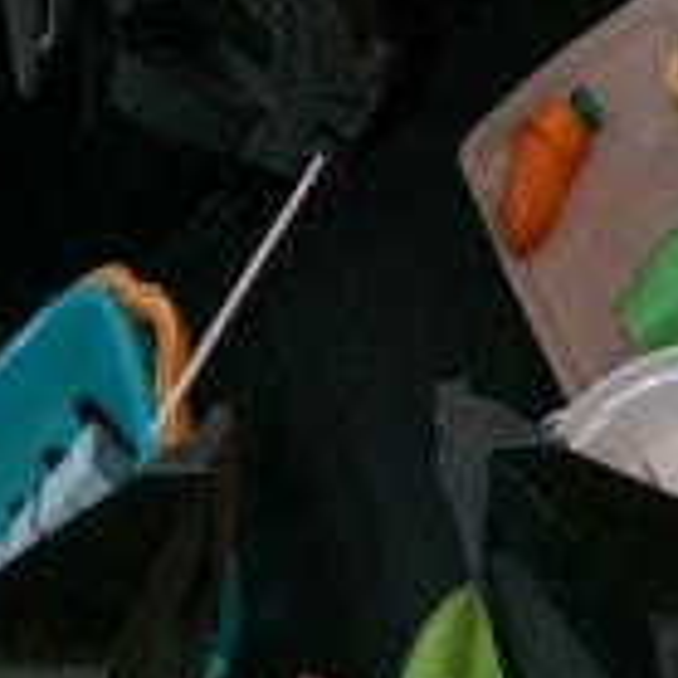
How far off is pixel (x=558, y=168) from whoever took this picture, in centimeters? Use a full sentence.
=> Pixel (x=558, y=168) has a depth from the camera of 45.1 cm.
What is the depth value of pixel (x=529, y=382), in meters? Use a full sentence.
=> The depth of pixel (x=529, y=382) is 0.419 m.
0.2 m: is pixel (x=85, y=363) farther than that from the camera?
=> Yes.
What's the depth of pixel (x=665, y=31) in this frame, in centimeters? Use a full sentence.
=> Pixel (x=665, y=31) has a depth from the camera of 48.7 cm.
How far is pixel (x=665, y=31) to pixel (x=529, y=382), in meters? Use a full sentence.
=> The real-world distance between pixel (x=665, y=31) and pixel (x=529, y=382) is approximately 0.205 m.
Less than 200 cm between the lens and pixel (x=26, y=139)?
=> Yes.
